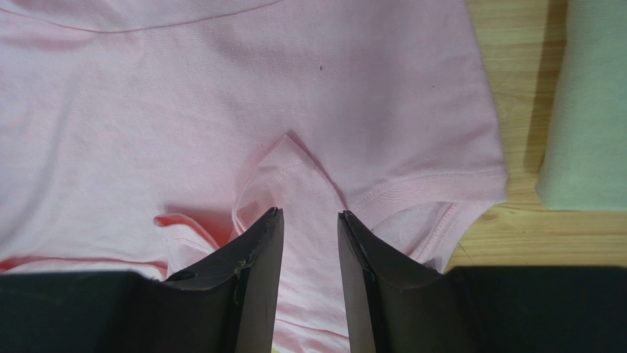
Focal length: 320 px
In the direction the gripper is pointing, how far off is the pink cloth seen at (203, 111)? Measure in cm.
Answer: 5.6
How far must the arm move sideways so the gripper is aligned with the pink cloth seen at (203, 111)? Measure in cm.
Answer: left by 5.8
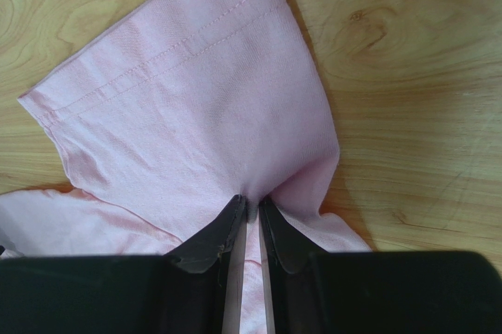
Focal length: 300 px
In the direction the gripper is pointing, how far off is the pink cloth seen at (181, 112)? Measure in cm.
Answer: 2.1
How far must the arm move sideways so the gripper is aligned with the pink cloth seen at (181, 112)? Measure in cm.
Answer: left by 3.1
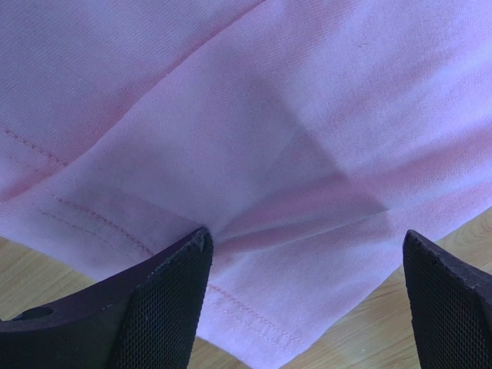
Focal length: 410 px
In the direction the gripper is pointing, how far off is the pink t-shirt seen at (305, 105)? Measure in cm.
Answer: 1.8
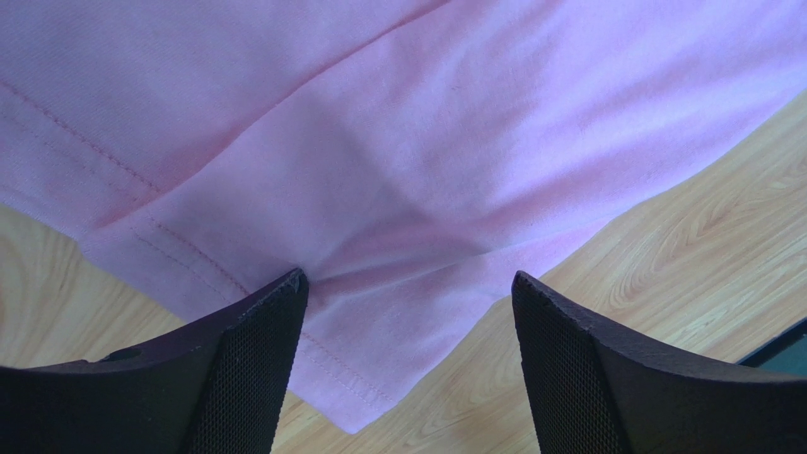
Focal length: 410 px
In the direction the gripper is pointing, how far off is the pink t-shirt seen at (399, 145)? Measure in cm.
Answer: 2.3
